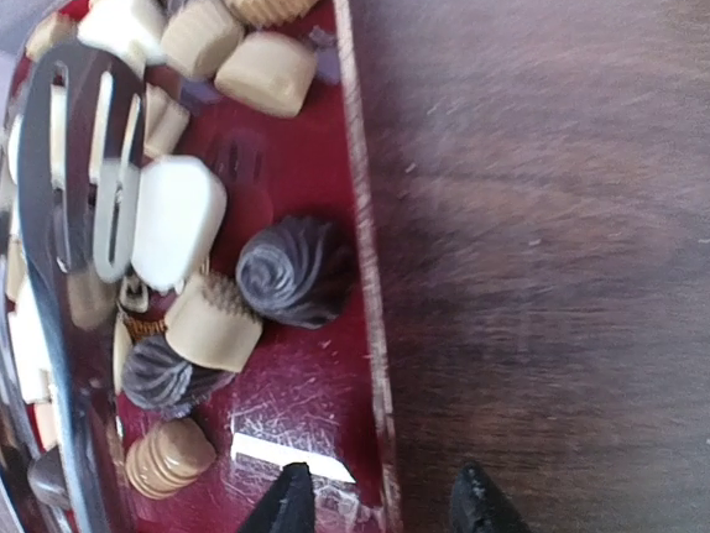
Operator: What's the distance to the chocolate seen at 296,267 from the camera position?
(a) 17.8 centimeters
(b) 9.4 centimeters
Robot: (b)
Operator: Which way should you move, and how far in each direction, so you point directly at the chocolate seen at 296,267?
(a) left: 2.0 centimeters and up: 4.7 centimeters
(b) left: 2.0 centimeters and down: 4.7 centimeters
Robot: (a)
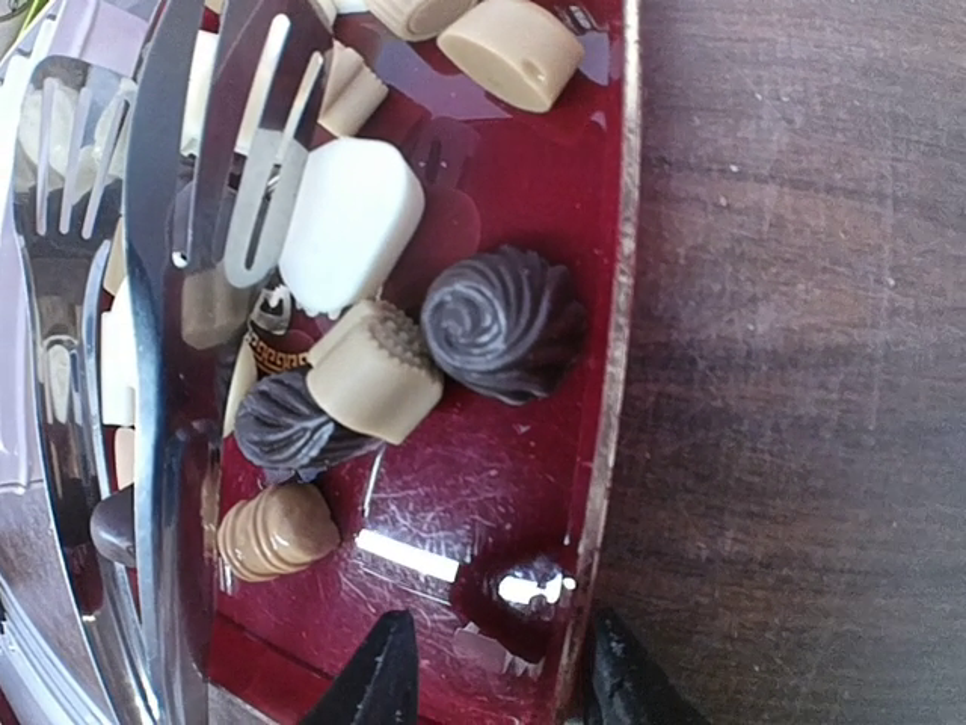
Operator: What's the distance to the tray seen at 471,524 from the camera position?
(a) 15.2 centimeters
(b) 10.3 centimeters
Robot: (b)
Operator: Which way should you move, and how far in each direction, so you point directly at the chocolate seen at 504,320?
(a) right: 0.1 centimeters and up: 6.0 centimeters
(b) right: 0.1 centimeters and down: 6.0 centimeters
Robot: (a)
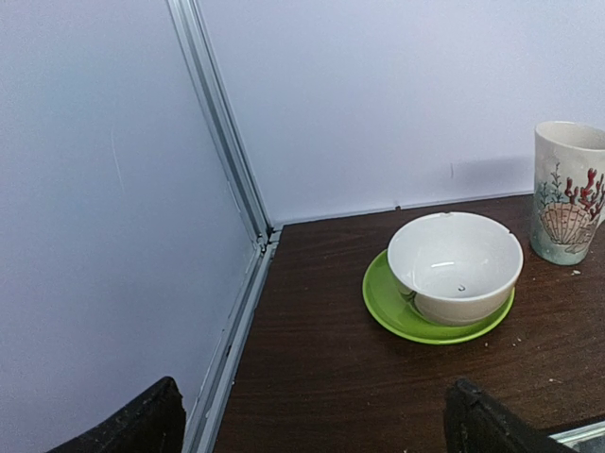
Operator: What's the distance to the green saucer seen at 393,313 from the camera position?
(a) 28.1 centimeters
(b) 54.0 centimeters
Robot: (a)
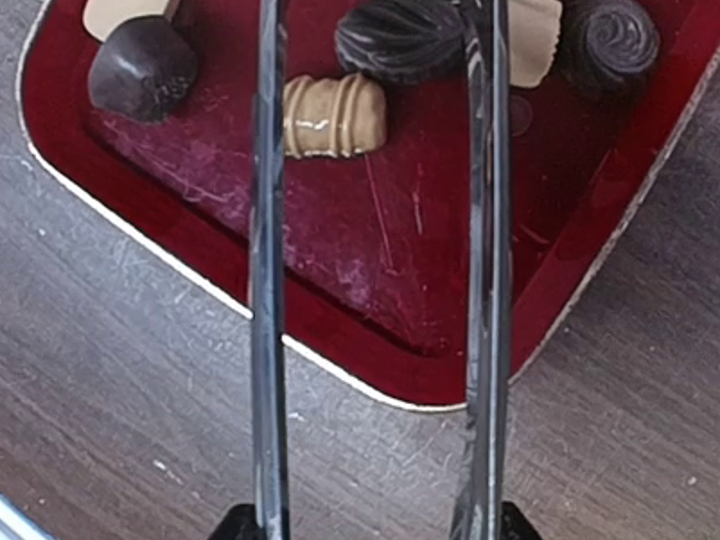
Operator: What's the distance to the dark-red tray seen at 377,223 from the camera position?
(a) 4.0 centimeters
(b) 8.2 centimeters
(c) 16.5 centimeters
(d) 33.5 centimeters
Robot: (c)
